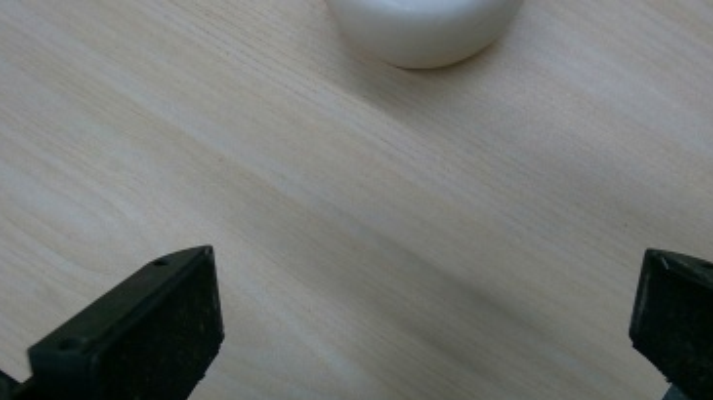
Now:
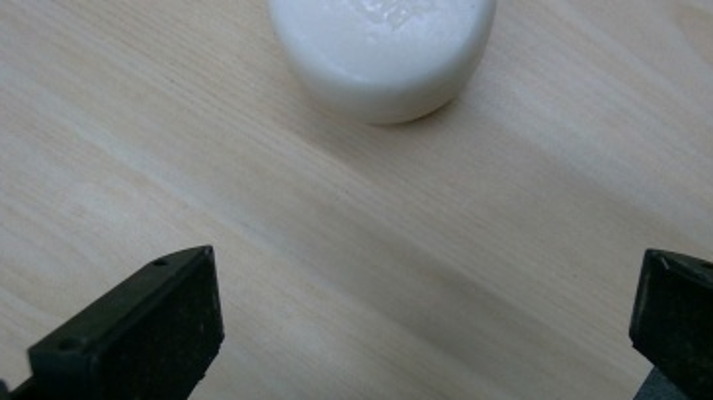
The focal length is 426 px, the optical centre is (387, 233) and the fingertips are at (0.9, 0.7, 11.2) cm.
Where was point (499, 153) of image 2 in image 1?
[543, 98]
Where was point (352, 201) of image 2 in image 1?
[392, 151]
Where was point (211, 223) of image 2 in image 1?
[247, 175]
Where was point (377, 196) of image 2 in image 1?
[417, 144]
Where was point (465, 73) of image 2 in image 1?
[512, 7]
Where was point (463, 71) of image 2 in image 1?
[511, 3]
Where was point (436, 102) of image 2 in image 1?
[482, 39]
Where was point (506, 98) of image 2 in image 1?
[551, 42]
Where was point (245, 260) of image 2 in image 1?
[281, 212]
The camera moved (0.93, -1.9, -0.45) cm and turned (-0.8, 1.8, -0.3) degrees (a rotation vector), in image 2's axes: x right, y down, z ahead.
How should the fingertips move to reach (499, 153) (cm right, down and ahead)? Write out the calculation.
Match in image 1: (543, 98)
Lens distortion: small
With the camera's turn undone = (543, 98) rotated by (0.8, -1.8, 0.3) degrees = (529, 94)
Parallax in y = 94 − 153 = -59 px
Pixels from centre = 94 − 233 = -139 px
Depth = (focal length × move down − pixels from centre × move ahead) / parallax = (426 × (-1.9) − (-139) × (-0.45)) / (-59) = (-809.4 − 62.55) / (-59) = -871.95 / (-59) = 14.8 cm
Right of the camera = (x − centre x) × depth / focal length = (499 − 387) × 14.8 / 426 = 3.9 cm
Down from the camera = (y − centre y) × depth / focal length = (153 − 233) × 14.8 / 426 = -2.8 cm
From the fingertips = (right, down, depth) − fingertips = (3.9, -2.8, 14.8) − (0.9, 0.7, 11.2) = (3.0, -3.5, 3.6) cm
Between the fingers? no
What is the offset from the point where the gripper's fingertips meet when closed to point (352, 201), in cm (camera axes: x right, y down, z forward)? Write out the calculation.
Match in image 1: (392, 151)
Lens distortion: small
With the camera's turn undone = (392, 151) rotated by (0.8, -1.8, 0.3) degrees = (379, 145)
Parallax in y = 145 − 201 = -56 px
Pixels from centre = 145 − 233 = -88 px
Depth = (focal length × move down − pixels from centre × move ahead) / parallax = (426 × (-1.9) − (-88) × (-0.45)) / (-56) = (-809.4 − 39.6) / (-56) = -849 / (-56) = 15.2 cm
Right of the camera = (x − centre x) × depth / focal length = (352 − 387) × 15.2 / 426 = -1.2 cm
Down from the camera = (y − centre y) × depth / focal length = (201 − 233) × 15.2 / 426 = -1.1 cm
From the fingertips = (right, down, depth) − fingertips = (-1.2, -1.1, 15.2) − (0.9, 0.7, 11.2) = (-2.1, -1.8, 4.0) cm
Between the fingers? no
